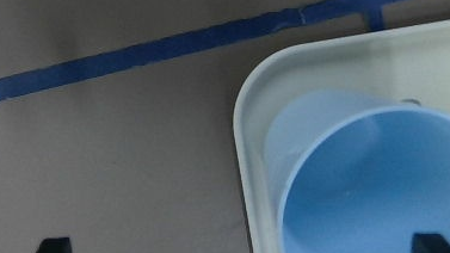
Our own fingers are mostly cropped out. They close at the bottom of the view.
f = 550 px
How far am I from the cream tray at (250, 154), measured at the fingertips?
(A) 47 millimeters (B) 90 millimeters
(B)
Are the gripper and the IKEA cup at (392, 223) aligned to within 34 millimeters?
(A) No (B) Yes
(A)
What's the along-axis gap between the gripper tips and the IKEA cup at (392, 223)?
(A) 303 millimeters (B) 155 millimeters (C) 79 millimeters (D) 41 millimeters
(C)
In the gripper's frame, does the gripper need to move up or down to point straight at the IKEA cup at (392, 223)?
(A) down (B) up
(A)
